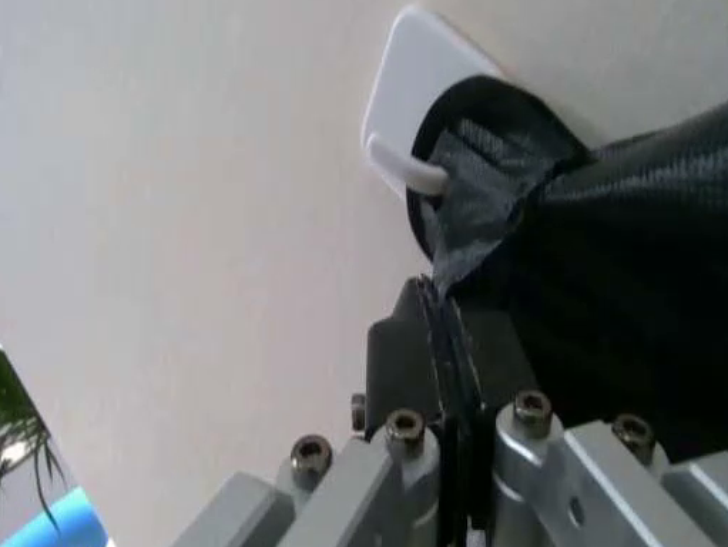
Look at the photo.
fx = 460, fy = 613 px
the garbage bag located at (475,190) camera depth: 144 millimeters
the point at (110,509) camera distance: 510 millimeters
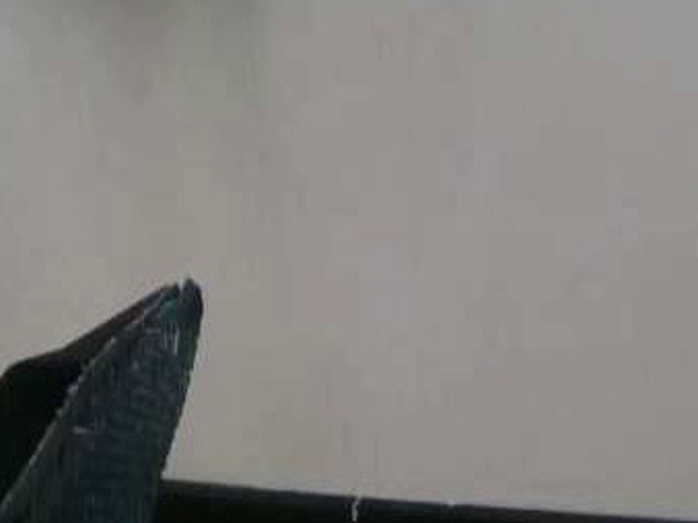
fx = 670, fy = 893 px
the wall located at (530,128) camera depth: 425 millimeters
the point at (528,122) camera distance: 424 millimeters
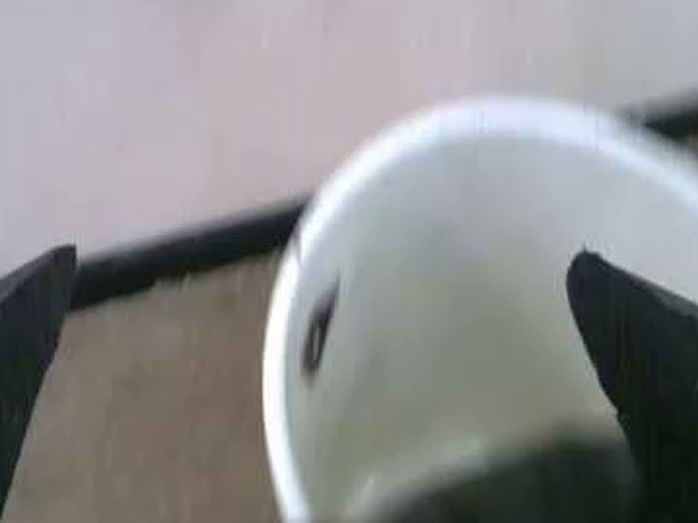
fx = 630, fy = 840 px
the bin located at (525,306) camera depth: 429 millimeters
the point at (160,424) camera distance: 568 millimeters
